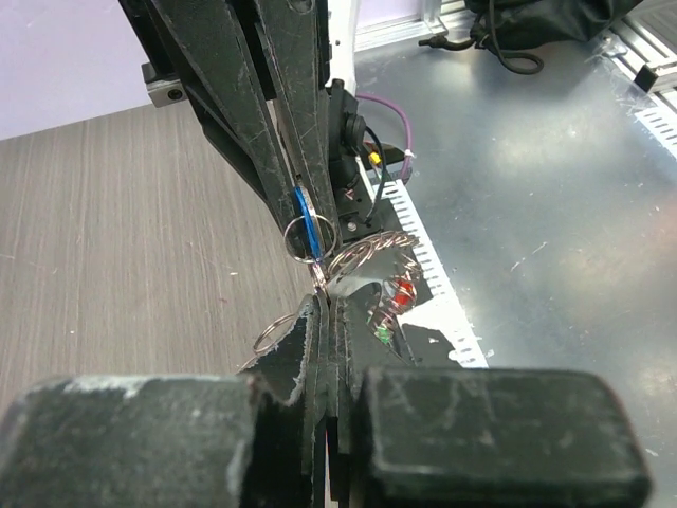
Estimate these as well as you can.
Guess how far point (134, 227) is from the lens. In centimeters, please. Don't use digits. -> fifty-four centimetres
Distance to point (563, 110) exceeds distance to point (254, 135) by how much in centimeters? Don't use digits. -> forty-four centimetres
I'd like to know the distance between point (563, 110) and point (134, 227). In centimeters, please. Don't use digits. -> sixty centimetres
